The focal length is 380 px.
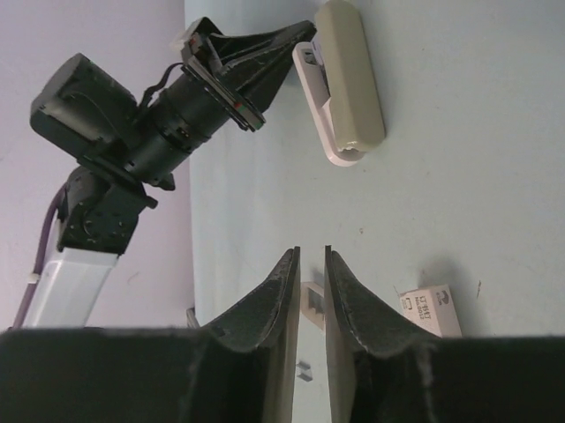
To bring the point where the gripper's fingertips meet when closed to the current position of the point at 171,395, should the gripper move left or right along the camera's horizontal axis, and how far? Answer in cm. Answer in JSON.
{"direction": "left", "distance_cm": 2.0}

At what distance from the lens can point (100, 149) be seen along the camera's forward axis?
0.334 m

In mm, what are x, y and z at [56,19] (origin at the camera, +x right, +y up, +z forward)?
(-361, 309, 640)

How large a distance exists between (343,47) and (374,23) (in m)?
0.025

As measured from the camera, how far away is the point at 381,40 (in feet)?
0.787

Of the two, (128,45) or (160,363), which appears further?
(128,45)

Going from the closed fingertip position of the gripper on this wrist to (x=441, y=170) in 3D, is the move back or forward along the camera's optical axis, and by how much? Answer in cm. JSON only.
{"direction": "forward", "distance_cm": 6.2}

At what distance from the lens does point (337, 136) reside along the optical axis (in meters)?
0.250

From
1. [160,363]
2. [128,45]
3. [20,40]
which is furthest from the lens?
[128,45]

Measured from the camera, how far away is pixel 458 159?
19.9cm

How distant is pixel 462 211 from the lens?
202 millimetres

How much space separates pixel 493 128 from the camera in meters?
0.179

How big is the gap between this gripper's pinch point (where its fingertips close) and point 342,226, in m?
0.165

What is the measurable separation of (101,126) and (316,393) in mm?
325

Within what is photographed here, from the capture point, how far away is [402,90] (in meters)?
0.230

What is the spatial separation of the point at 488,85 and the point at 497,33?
24mm

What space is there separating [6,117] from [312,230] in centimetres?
59.5

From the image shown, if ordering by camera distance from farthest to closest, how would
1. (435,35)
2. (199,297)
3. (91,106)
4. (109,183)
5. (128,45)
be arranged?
(199,297) > (128,45) > (109,183) > (91,106) > (435,35)

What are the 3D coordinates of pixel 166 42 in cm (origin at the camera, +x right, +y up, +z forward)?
(-21.3, 31.2, 72.1)

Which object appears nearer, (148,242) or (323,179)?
(323,179)

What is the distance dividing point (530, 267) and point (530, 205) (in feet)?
0.098

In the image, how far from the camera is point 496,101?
175 mm

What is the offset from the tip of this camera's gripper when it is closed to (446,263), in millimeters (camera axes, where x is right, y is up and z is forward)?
(85, -14, 67)

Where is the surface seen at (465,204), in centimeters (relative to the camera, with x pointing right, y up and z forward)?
(10.0, 0.4, 19.9)

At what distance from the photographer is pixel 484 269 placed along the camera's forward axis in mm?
194

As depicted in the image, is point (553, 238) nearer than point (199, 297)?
Yes

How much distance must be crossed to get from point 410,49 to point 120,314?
2.851 feet
